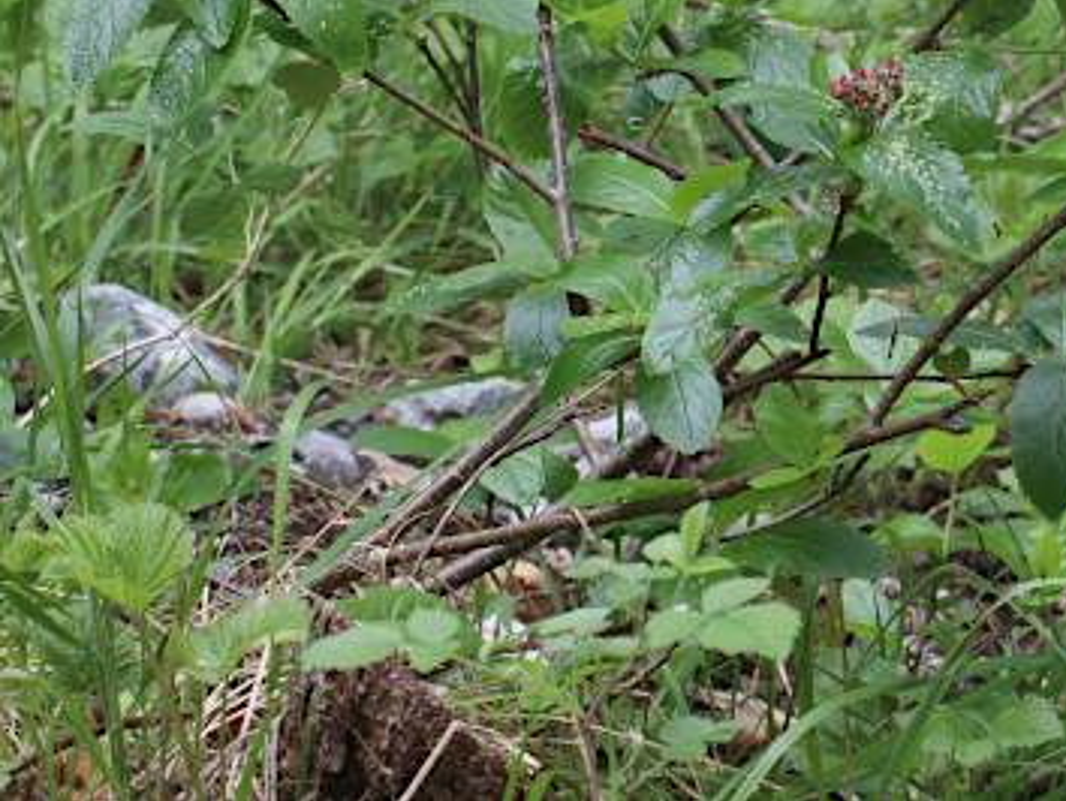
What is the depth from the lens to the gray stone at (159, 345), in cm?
296.3
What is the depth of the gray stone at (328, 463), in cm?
295.1
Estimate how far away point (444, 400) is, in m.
3.036
